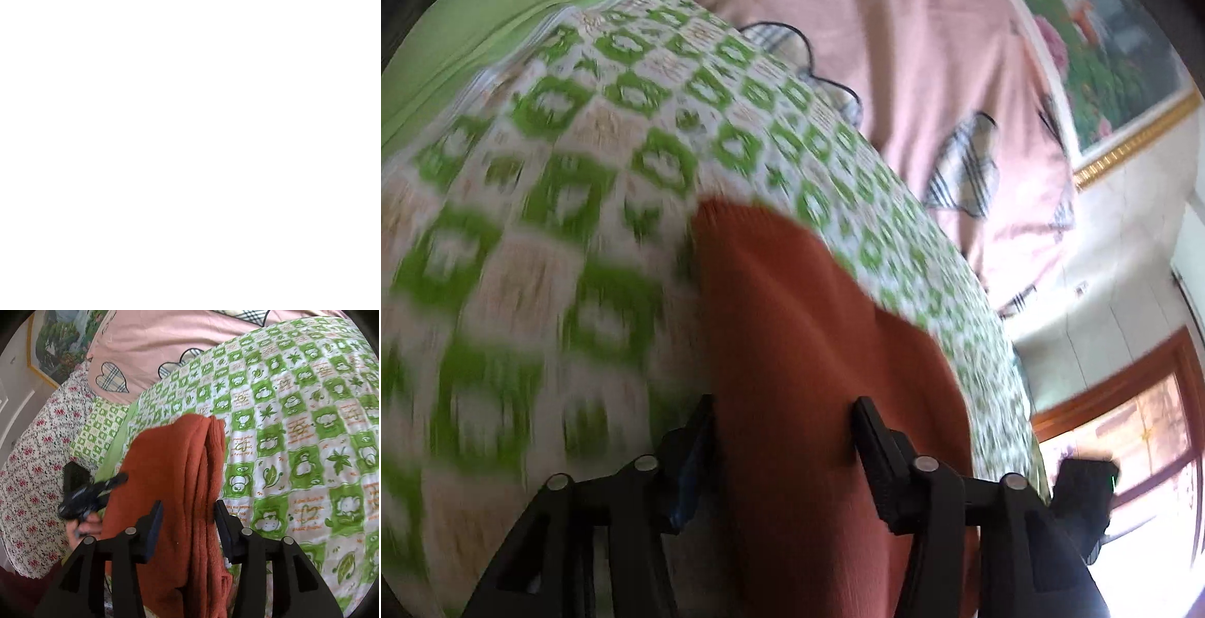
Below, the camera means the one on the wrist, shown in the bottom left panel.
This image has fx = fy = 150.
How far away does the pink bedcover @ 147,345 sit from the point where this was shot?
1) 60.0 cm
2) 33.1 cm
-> 2
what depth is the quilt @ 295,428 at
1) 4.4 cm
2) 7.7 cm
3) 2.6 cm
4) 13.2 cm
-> 4
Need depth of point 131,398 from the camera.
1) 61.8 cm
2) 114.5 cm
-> 1
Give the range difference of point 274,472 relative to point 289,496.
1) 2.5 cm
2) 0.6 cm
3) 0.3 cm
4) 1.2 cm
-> 1
